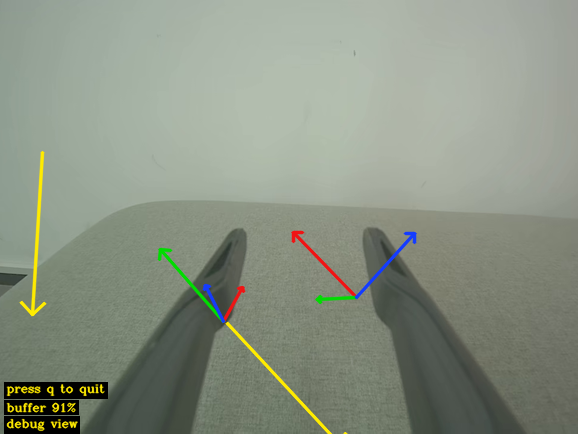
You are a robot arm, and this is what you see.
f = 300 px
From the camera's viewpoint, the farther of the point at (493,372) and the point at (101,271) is the point at (101,271).
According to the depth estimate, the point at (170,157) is sixty-five centimetres from the camera.
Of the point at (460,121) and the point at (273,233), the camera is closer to the point at (273,233).
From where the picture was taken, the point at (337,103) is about fifty-nine centimetres away.
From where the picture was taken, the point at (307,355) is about twenty-three centimetres away.
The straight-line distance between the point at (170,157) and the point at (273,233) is thirty-eight centimetres.
